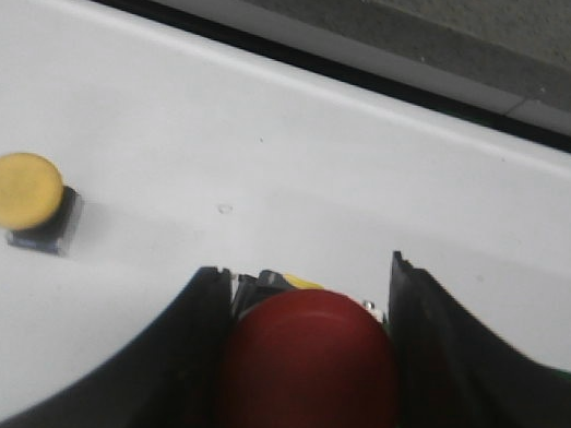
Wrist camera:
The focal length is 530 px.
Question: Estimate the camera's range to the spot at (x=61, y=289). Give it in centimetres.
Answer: approx. 31.9 centimetres

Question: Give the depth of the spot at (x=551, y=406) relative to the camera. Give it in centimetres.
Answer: approx. 6.9 centimetres

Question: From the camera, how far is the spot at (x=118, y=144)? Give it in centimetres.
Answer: approx. 34.6 centimetres

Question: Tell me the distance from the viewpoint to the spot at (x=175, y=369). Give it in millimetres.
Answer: approx. 81 millimetres

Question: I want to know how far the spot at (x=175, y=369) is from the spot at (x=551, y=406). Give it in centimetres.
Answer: approx. 5.1 centimetres

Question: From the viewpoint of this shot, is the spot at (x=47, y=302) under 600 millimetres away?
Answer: yes

